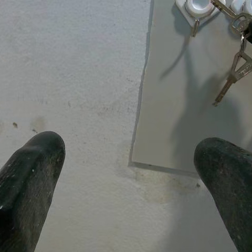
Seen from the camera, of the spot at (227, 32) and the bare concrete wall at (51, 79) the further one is the bare concrete wall at (51, 79).
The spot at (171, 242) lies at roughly 30.0 centimeters from the camera.
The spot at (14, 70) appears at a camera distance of 29.6 centimeters.
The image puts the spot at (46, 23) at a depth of 27.8 centimeters.
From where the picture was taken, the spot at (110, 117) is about 28.5 centimeters away.
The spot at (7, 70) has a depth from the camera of 29.8 centimeters.
